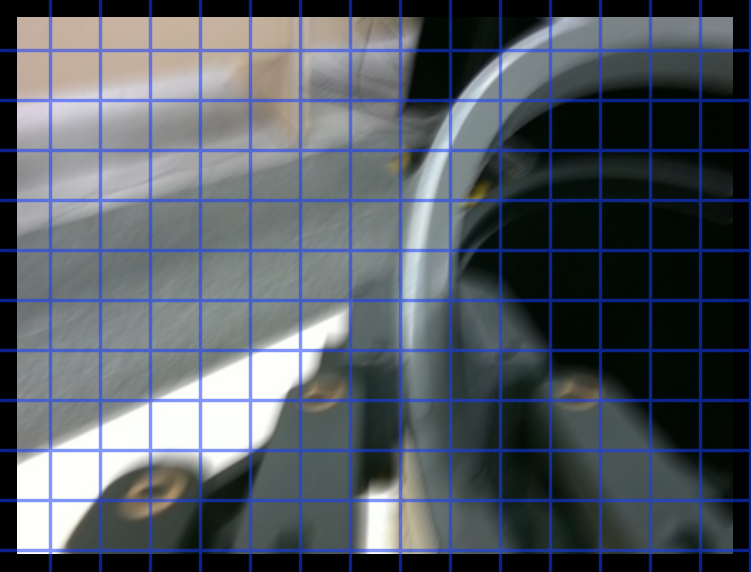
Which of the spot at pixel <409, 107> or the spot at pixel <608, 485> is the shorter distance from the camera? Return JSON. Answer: {"value": "spot at pixel <608, 485>"}
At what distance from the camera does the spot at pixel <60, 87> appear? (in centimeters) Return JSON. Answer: {"value_cm": 125.1}
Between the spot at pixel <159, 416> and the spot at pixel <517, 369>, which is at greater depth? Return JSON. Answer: {"value": "spot at pixel <159, 416>"}
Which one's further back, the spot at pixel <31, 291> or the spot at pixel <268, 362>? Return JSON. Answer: {"value": "spot at pixel <31, 291>"}
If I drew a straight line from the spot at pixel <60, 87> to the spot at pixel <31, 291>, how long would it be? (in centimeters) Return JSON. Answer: {"value_cm": 52.6}
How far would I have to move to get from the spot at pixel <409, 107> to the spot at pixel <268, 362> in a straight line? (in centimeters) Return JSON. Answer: {"value_cm": 140.5}
